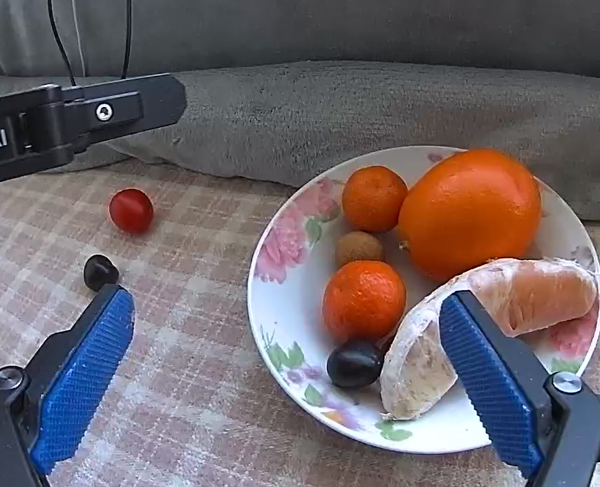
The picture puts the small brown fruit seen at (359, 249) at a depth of 22.1 cm.
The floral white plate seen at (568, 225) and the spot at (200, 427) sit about 21.6 cm from each other.
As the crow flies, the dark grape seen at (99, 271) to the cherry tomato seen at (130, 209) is 5.1 cm.
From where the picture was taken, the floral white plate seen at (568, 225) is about 19.6 cm away.
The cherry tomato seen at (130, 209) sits 27.8 cm from the camera.
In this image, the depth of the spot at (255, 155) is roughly 27.7 cm.
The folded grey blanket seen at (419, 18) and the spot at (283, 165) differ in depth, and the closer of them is the folded grey blanket seen at (419, 18).
